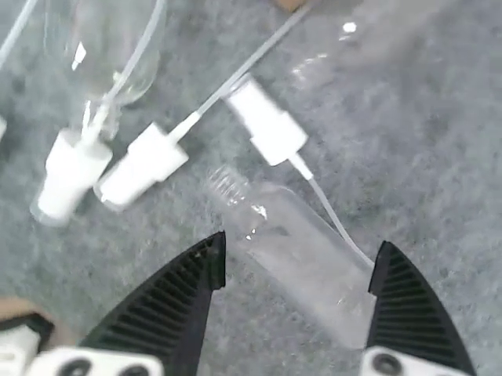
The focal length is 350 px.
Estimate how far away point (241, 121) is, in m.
0.170
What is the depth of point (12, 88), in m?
0.160
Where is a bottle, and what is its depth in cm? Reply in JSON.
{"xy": [276, 233], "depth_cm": 19.5}
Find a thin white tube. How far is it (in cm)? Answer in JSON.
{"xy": [12, 39], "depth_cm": 15.5}
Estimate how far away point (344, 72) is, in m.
0.181
